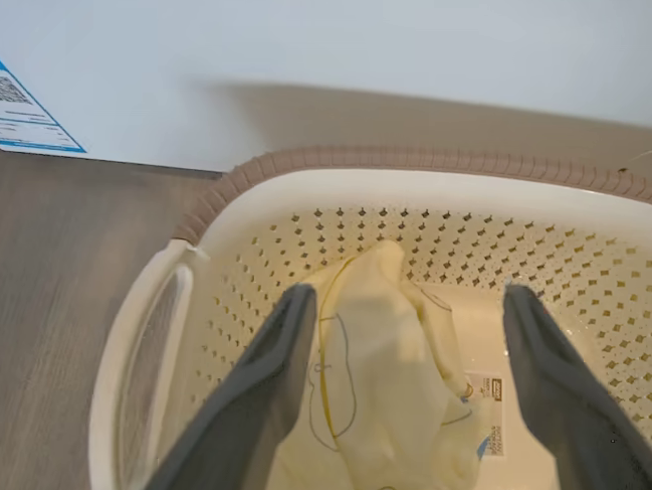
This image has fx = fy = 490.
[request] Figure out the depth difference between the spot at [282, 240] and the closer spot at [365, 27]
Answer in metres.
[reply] 0.078
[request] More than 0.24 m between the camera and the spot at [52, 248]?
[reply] yes
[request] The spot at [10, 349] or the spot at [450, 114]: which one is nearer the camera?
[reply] spot at [450, 114]
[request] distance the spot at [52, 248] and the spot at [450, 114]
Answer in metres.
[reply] 0.315
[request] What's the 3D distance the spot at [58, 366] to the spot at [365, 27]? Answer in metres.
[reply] 0.311
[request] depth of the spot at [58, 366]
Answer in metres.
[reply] 0.376
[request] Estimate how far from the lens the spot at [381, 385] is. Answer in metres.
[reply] 0.257
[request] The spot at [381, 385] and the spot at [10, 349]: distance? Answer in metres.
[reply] 0.276
